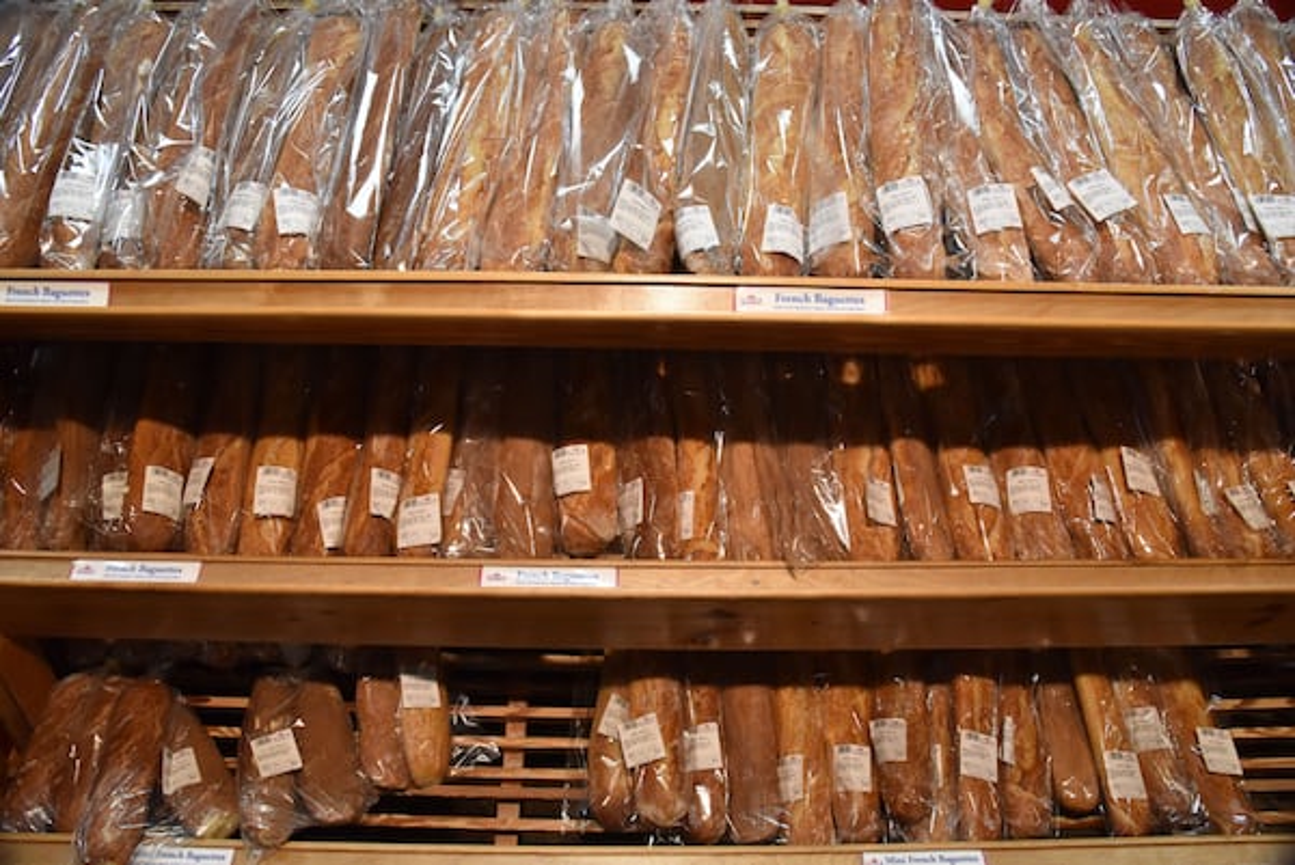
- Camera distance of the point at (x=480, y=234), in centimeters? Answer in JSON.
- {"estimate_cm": 158.1}
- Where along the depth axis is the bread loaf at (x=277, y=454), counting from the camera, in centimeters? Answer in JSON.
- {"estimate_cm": 170.9}
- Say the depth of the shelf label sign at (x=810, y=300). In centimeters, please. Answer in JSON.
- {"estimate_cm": 144.9}
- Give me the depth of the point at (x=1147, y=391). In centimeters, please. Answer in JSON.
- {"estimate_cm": 179.9}
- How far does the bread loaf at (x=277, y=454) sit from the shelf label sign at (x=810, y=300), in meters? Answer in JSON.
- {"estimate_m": 0.854}
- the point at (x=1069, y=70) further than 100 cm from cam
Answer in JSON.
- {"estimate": true}
